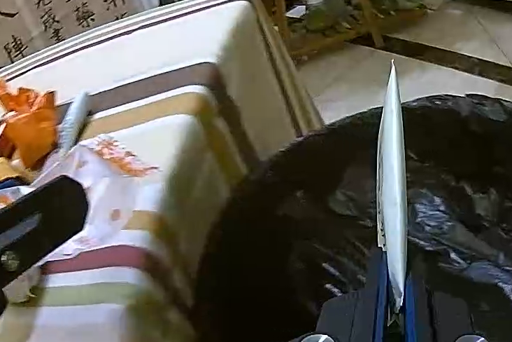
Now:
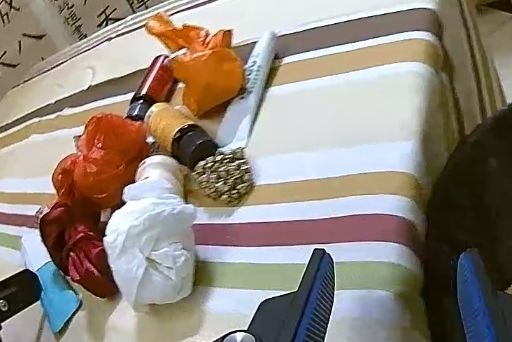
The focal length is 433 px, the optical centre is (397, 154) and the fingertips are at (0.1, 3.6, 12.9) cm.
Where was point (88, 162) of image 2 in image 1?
out of view
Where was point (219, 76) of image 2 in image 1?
[37, 134]
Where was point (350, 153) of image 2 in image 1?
[116, 196]
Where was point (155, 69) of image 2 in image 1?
[2, 126]
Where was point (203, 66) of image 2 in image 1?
[26, 125]
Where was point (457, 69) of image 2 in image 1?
[250, 113]
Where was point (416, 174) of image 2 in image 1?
[161, 212]
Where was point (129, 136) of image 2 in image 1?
out of view
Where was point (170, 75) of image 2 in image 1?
[13, 131]
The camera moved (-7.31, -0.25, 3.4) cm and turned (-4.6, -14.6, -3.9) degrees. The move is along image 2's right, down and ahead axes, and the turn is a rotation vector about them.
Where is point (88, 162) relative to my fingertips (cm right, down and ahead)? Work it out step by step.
Same point in image 1: out of view, so can't triangulate
Depth by eye ≈ 18.6 cm
Right of the camera ≈ -16.3 cm
Down from the camera ≈ 0.4 cm
Offset = (right, down, depth) - fingertips = (-16.3, 0.4, 18.6) - (0.1, 3.6, 12.9) = (-16.4, -3.2, 5.7) cm
Between the fingers? no
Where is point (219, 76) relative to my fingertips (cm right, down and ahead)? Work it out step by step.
Same point in image 1: (37, 134)
Lens distortion: too large to triangulate
Depth by eye ≈ 22.2 cm
Right of the camera ≈ -9.8 cm
Down from the camera ≈ -4.3 cm
Offset = (right, down, depth) - fingertips = (-9.8, -4.3, 22.2) - (0.1, 3.6, 12.9) = (-9.9, -7.9, 9.3) cm
Between the fingers? no
